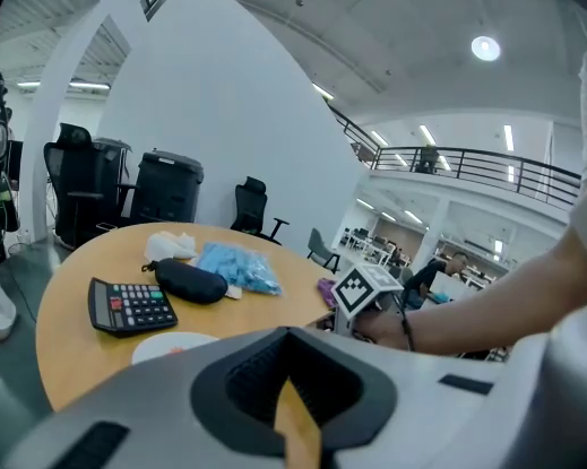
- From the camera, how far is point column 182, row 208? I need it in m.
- 1.359 m.
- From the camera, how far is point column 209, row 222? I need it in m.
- 2.049 m.
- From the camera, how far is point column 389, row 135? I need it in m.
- 4.585 m.
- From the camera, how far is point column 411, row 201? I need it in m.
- 4.494 m.
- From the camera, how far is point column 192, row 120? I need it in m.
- 1.582 m.
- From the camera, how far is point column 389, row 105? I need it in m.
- 3.940 m.
